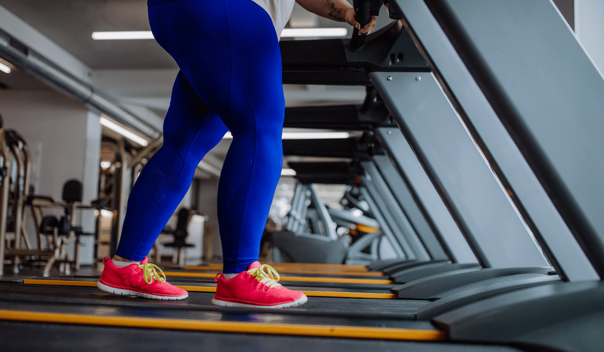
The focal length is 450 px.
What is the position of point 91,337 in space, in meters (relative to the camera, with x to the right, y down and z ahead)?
(-0.35, 0.27, 0.76)

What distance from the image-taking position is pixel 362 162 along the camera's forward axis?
17.3ft

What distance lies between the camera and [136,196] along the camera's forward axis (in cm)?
128

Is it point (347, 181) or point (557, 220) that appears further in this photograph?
point (347, 181)

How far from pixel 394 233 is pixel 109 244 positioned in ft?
11.7

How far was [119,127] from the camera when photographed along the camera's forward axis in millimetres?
9914

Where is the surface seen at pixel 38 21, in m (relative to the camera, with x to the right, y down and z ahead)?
(-3.79, -2.22, 6.52)

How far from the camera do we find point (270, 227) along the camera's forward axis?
36.4ft

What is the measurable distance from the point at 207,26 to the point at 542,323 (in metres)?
0.97

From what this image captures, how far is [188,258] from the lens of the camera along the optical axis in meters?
14.3

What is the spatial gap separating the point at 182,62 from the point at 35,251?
15.1ft

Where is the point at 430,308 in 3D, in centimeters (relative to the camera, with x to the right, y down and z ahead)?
(30, 31, 106)

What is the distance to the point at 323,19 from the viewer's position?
6.10 metres

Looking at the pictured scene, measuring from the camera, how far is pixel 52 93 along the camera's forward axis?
8.36 metres

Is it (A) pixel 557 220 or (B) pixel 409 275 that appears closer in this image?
(A) pixel 557 220

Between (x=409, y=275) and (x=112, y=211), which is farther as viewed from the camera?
(x=112, y=211)

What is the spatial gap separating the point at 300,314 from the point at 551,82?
73cm

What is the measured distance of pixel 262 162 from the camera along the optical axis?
1138mm

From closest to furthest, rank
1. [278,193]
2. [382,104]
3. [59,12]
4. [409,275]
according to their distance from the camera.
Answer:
[409,275], [382,104], [59,12], [278,193]

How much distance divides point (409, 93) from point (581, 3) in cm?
84

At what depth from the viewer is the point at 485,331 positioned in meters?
0.79

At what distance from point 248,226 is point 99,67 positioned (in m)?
8.20

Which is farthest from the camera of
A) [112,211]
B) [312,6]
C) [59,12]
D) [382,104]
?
[59,12]
